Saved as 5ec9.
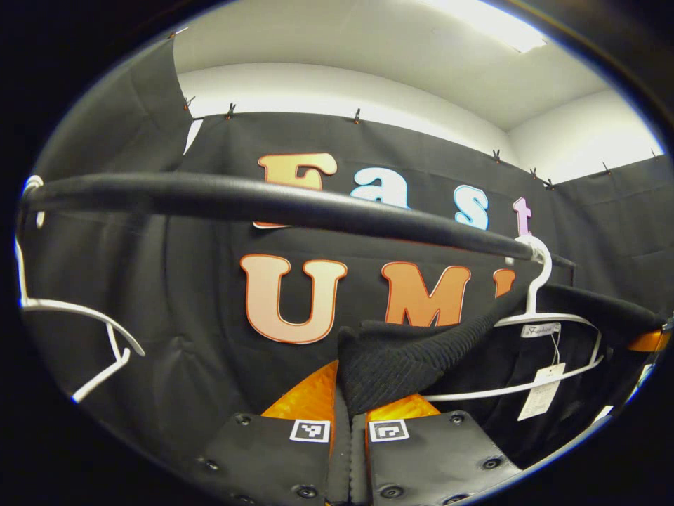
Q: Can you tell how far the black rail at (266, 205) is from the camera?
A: About 2.8 in.
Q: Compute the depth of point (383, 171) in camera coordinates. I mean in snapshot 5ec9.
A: About 29.9 in.
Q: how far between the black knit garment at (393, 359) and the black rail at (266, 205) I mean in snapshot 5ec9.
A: About 4.4 in.
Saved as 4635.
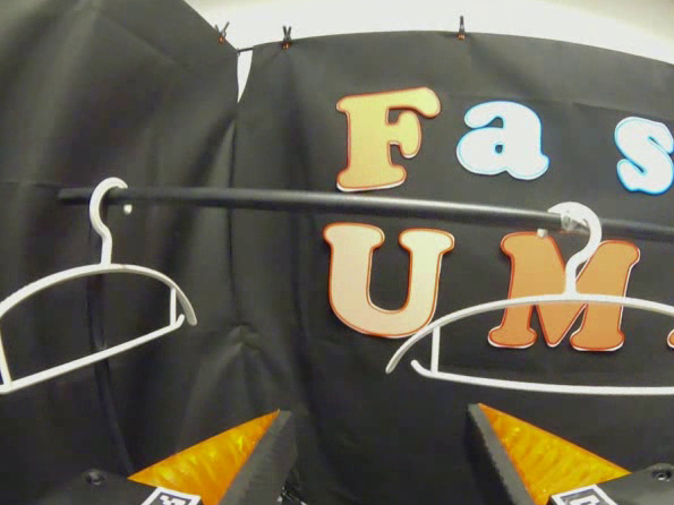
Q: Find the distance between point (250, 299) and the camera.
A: About 37.9 in.
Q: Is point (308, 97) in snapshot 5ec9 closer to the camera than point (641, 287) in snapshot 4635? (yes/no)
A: No.
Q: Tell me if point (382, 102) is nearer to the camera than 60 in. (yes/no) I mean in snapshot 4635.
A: Yes.
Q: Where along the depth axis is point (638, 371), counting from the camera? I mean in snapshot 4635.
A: About 24.7 in.
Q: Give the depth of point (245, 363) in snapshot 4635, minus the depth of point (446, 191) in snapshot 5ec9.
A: 7.9 in.
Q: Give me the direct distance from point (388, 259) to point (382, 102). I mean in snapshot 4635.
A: About 19.3 in.
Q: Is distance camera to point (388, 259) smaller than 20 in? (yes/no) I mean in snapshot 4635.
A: No.
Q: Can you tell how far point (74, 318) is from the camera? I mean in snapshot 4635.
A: About 21.9 in.
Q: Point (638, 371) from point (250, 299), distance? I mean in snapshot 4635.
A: About 41.7 in.
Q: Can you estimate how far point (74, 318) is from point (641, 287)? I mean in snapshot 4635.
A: About 48.5 in.
